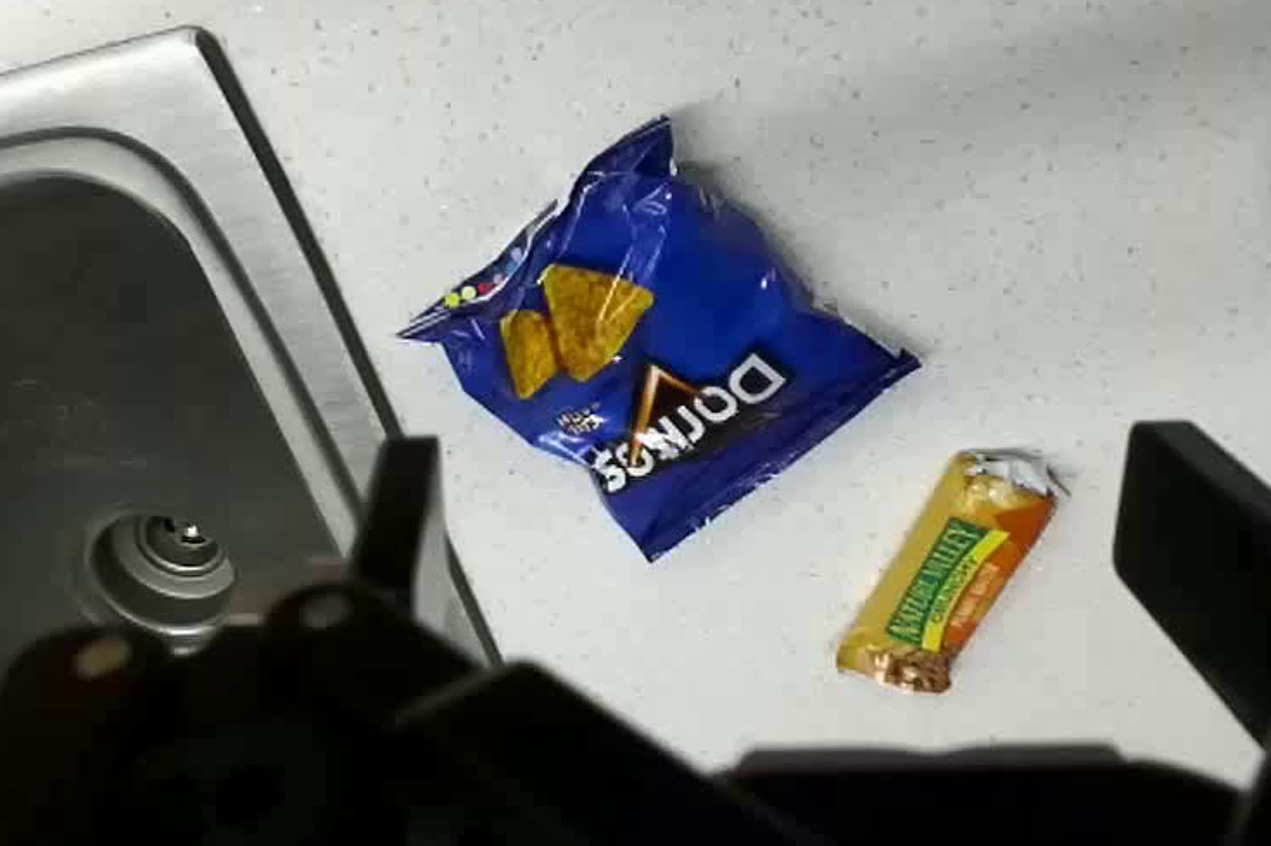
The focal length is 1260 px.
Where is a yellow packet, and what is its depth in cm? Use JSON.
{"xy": [950, 570], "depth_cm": 51.3}
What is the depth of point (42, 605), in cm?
76.3
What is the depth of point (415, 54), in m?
0.442
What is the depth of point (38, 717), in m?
0.099
